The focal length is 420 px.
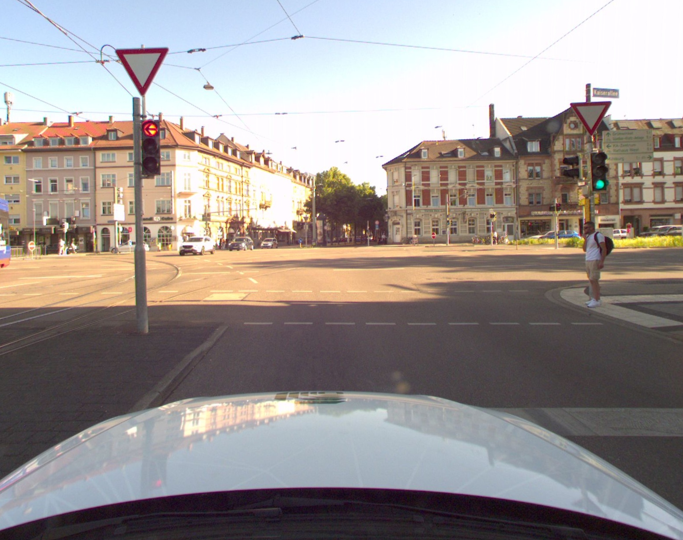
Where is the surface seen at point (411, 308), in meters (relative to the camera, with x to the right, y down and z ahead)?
(1.34, 0.72, 8.58)

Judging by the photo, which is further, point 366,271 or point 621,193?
point 621,193

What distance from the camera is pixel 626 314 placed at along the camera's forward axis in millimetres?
8102

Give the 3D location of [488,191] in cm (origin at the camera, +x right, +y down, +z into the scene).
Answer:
(1971, -1076, 5888)

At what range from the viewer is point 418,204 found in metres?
64.0

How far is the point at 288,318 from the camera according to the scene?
7532 millimetres

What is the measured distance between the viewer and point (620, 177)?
196 feet

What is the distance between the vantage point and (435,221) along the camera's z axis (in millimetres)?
59087

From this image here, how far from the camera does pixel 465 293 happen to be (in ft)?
34.9

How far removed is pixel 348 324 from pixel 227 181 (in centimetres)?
6429

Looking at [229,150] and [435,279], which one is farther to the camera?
[229,150]

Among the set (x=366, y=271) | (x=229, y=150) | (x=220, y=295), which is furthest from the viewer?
(x=229, y=150)

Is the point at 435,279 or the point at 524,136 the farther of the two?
the point at 524,136

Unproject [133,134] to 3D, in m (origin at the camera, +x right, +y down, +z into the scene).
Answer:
(-3.15, -2.01, 5.91)

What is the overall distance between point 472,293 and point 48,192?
62.9m

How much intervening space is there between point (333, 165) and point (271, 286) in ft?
200

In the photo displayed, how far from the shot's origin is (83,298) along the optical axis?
379 inches

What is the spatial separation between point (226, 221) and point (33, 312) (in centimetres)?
5968

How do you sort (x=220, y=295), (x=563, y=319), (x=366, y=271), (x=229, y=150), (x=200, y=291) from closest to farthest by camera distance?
1. (x=563, y=319)
2. (x=220, y=295)
3. (x=200, y=291)
4. (x=366, y=271)
5. (x=229, y=150)

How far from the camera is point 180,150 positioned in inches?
2169

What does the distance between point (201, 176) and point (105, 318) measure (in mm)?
55650

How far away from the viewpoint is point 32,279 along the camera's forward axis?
14278 mm

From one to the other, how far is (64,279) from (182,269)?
4.78 metres
